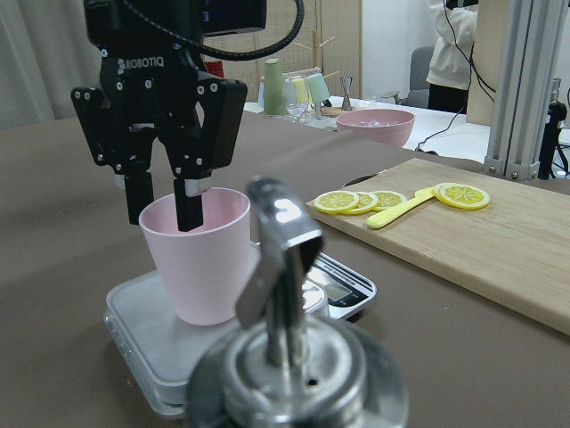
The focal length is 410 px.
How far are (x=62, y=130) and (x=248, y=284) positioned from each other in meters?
1.231

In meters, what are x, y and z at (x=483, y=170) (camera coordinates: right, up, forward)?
(0.296, 0.063, 0.619)

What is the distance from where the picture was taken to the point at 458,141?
1.122 metres

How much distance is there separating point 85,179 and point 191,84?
0.576m

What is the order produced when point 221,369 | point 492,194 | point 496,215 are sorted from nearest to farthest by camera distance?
point 221,369
point 496,215
point 492,194

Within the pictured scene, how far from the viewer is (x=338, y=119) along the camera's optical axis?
41.86 inches

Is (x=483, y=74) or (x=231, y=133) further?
(x=483, y=74)

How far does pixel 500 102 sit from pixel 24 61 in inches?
68.10

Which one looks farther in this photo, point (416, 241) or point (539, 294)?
point (416, 241)

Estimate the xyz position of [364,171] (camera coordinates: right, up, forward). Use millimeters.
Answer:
(130, 68, 680)

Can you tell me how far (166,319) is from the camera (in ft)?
1.033

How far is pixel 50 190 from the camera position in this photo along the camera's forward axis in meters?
0.706

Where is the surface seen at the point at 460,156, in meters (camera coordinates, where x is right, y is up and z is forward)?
(0.430, 0.138, 1.015)

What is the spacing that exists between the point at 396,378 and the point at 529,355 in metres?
0.266

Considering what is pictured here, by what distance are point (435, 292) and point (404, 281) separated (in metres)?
0.031

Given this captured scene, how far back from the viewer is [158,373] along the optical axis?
268mm

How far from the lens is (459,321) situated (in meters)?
0.344

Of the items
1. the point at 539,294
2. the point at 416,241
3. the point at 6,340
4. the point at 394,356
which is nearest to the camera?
the point at 394,356

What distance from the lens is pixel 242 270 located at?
0.965ft

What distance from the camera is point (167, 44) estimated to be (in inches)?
10.14

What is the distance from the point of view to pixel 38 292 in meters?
0.429

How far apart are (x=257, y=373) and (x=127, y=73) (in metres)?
0.244

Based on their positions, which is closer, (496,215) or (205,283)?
(205,283)
